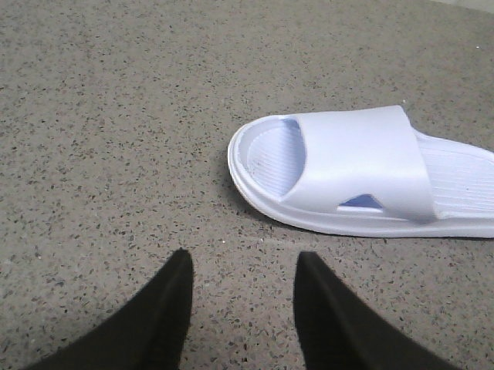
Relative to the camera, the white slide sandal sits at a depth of 242 mm.
